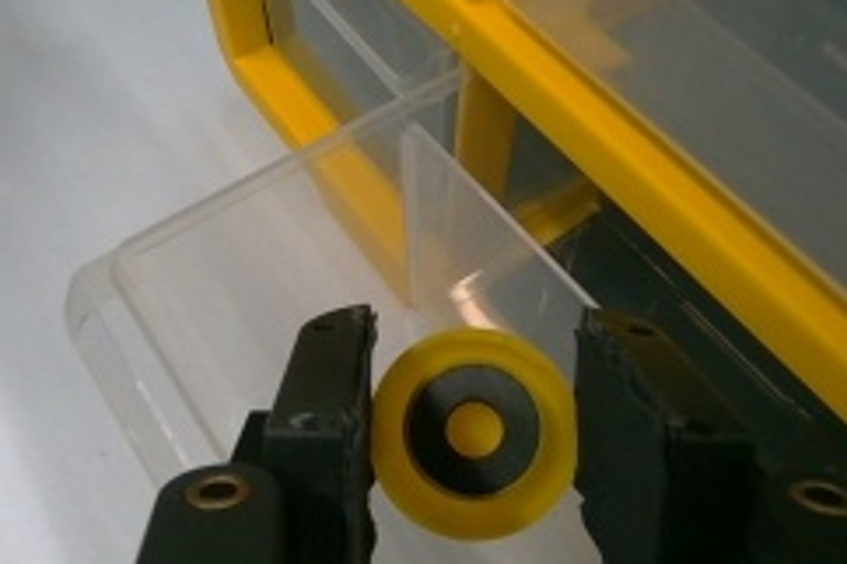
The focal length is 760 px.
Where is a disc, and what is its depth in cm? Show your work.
Pixel: (474, 401)
Edge pixels: (474, 331), (474, 537)
Apparent span = 537 − 331 = 206 px
Real span ≈ 2.4 cm
Distance = focal length × real span ÷ apparent span = 760 × 2.4 ÷ 206 = 8.9 cm
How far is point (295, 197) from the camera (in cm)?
16.0
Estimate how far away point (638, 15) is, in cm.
12.1
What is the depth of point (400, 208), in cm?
18.8
